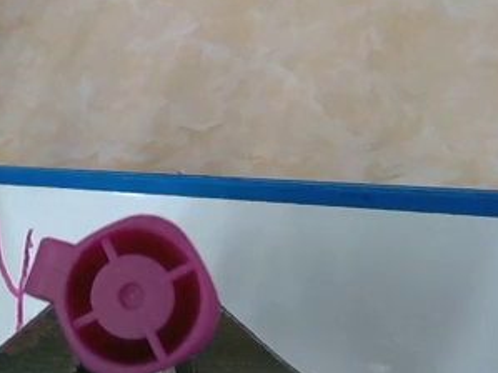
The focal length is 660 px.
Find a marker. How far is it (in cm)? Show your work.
Location: (134, 300)
Endpoints: (61, 322), (203, 265)
Span in pixels = sqrt((203 - 61)**2 + (322 - 265)**2) = 153 px
Real span ~ 1.7 cm
Depth = focal length * real span / span in pixels = 660 * 1.7 / 153 = 7.3 cm
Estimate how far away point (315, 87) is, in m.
0.359
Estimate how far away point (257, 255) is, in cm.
18.7
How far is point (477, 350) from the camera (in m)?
0.165
